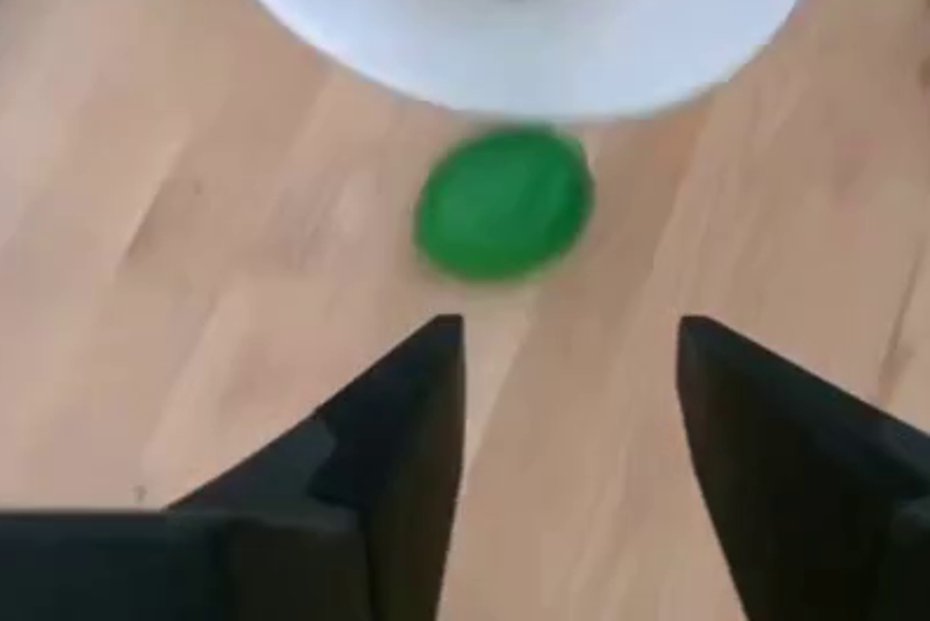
estimated depth of the lime at (507, 195): 32.5cm
the lime at (507, 195) grasp width: 7.7cm
sensor-to-plate at (661, 8) distance: 41.0cm
